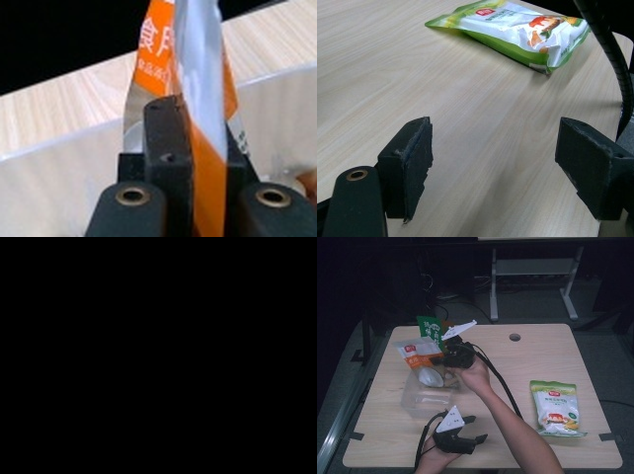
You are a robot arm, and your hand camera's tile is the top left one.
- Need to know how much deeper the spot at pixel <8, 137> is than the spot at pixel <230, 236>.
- The distance from the camera to the spot at pixel <8, 137> exceeds that to the spot at pixel <230, 236> by 29.1 cm.
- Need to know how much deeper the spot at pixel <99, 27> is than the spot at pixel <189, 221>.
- The distance from the camera to the spot at pixel <99, 27> exceeds that to the spot at pixel <189, 221> by 83.0 cm.
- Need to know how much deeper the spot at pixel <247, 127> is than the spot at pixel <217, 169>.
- The distance from the camera to the spot at pixel <247, 127> exceeds that to the spot at pixel <217, 169> by 19.7 cm.
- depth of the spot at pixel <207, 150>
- The camera is separated from the spot at pixel <207, 150> by 7.7 cm.
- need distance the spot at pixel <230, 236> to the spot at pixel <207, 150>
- In the real scene, the spot at pixel <230, 236> and the spot at pixel <207, 150> are separated by 1.6 cm, point to point.
